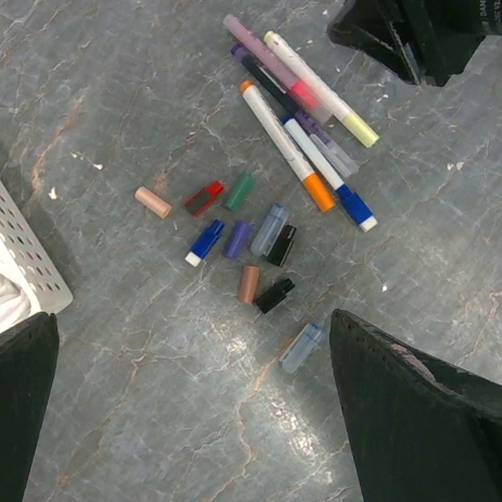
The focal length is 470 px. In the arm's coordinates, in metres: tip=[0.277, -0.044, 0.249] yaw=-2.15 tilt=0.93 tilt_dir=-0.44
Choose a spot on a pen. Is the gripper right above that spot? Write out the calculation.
Pen: pixel (252, 97)
Where the gripper would land: (245, 295)
Gap right in the picture ≈ 0.007 m
Gap up in the picture ≈ 0.157 m
Picture right, in the arm's axes = (cos(yaw), sin(yaw)) = (cos(-2.15), sin(-2.15)) = (-0.547, -0.837)
Picture up, in the arm's axes = (-sin(yaw), cos(yaw)) = (0.837, -0.547)
Move = gap right × picture right + gap up × picture up = 0.007 × (-0.547, -0.837) + 0.157 × (0.837, -0.547) = (0.128, -0.092) m
Target = tip + move = (0.277, -0.044) + (0.128, -0.092) = (0.405, -0.136) m
Distance to move = √(0.128² + (-0.092)²) = 0.158 m
Lined up (within 0.02 m)? 0.158 ≥ 0.02, so no
